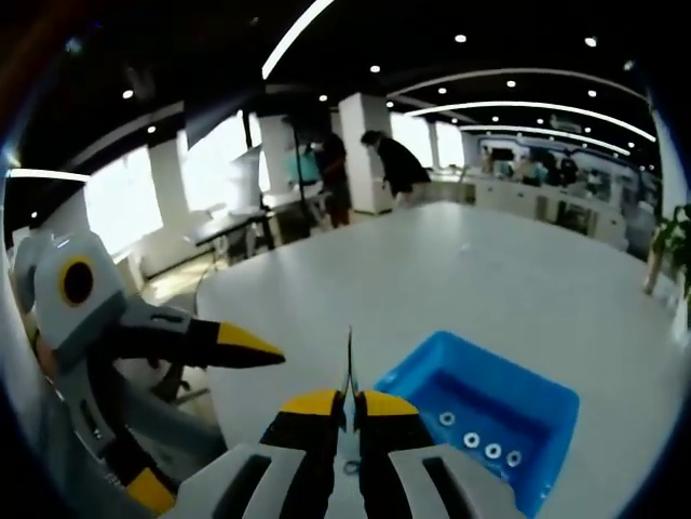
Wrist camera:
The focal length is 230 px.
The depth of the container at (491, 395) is 0.171 m.
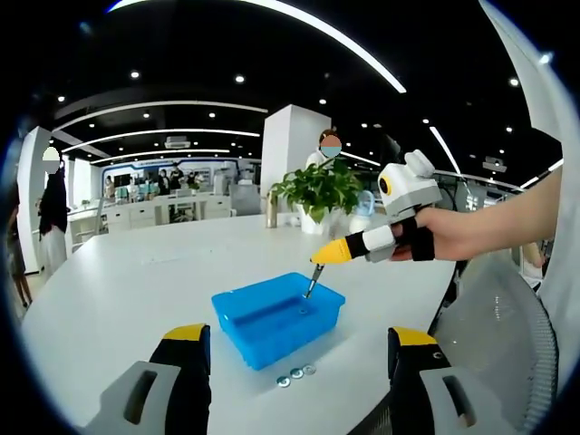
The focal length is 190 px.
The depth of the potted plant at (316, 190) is 0.708 m.
